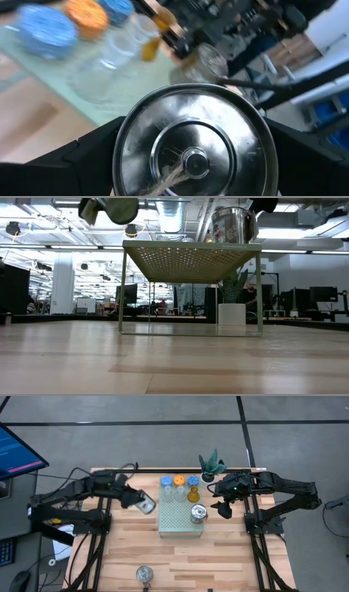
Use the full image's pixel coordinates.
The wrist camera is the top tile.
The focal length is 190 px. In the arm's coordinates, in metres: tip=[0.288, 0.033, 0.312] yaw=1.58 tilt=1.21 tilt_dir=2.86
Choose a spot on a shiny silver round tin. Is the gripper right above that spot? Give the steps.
Shiny silver round tin: at (192, 145)
Where the gripper would land: (192, 126)
Gap right in the picture ~ -0.010 m
Gap up in the picture ~ -0.020 m
Picture right, in the arm's axes = (cos(yaw), sin(yaw)) = (cos(1.58), sin(1.58)) = (-0.009, 1.000)
Picture up, in the arm's axes = (-sin(yaw), cos(yaw)) = (-1.000, -0.009)
Move = gap right * picture right + gap up * picture up = -0.010 * (-0.009, 1.000) + (-0.020) * (-1.000, -0.009) = (0.020, -0.010) m
New position = tip + move = (0.288, 0.033) + (0.020, -0.010) = (0.308, 0.023) m
Distance to move = sqrt(0.020**2 + (-0.010)**2) = 0.022 m
Lined up (within 0.02 m)? 0.022 >= 0.02, so no
